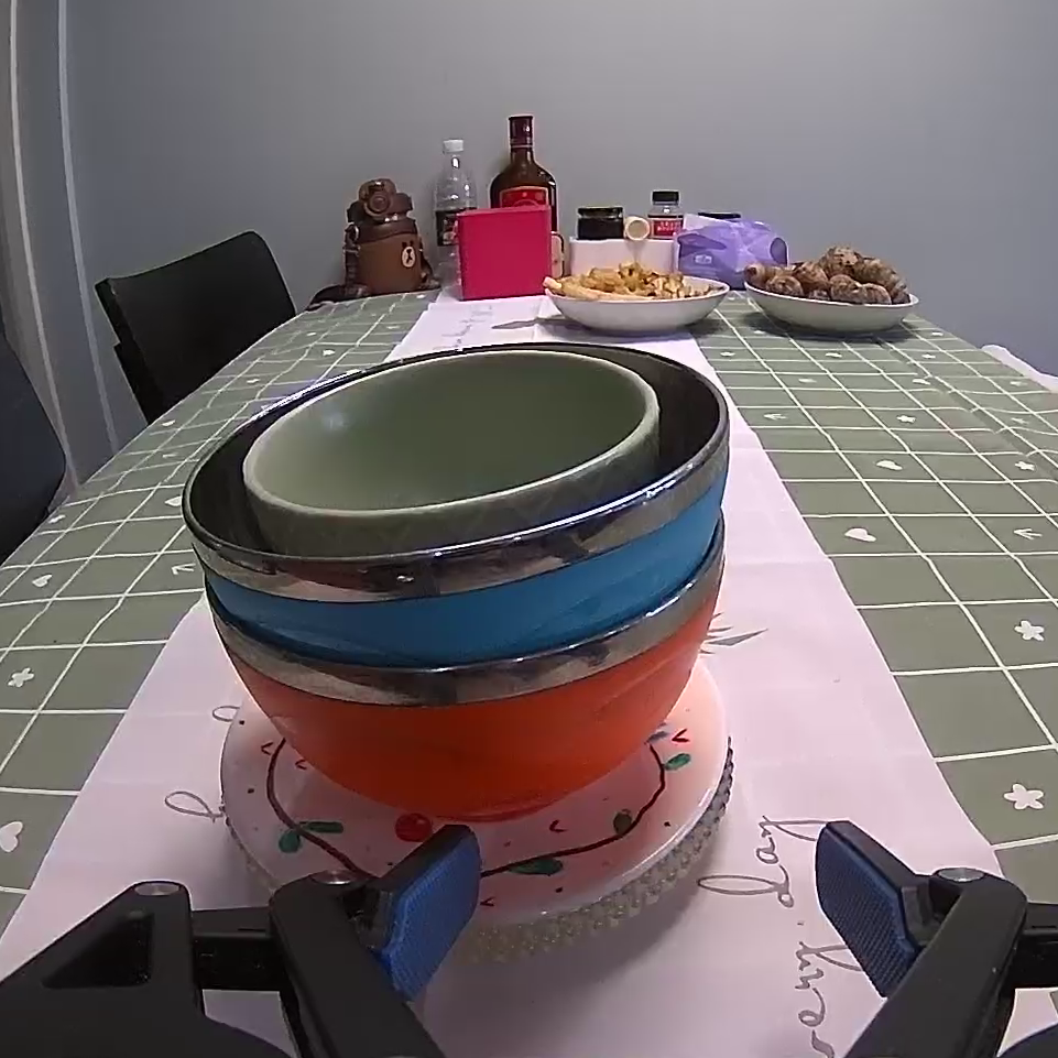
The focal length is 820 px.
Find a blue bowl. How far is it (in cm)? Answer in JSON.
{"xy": [590, 597], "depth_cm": 14.4}
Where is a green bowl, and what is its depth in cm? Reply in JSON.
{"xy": [462, 447], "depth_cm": 21.2}
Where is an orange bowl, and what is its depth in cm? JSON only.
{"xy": [480, 761], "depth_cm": 15.7}
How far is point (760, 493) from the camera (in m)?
0.433
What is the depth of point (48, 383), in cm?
111.7
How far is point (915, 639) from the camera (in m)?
0.313
